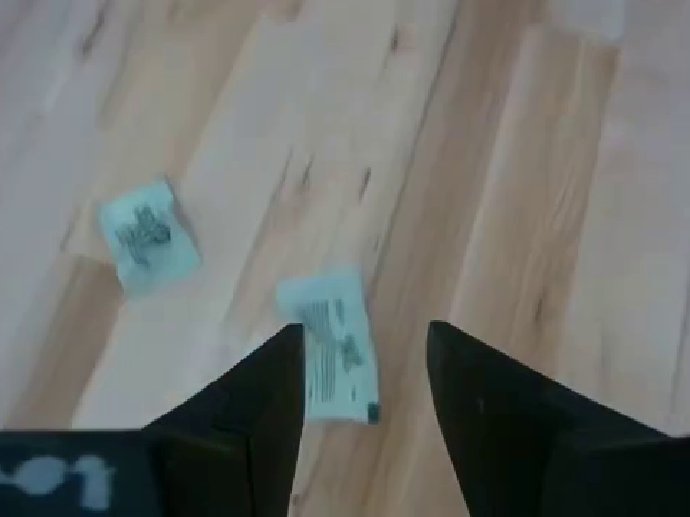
point (523, 256) depth: 18.8 cm.
depth of point (180, 197): 20.2 cm.
depth at point (249, 175): 20.4 cm.
estimated depth of point (42, 46): 23.2 cm.
farther one between point (568, 40) and point (541, 303): Point (568, 40).
Distance (point (42, 46), point (567, 448)): 28.6 cm.
est. distance point (180, 197) to point (523, 256): 14.7 cm.
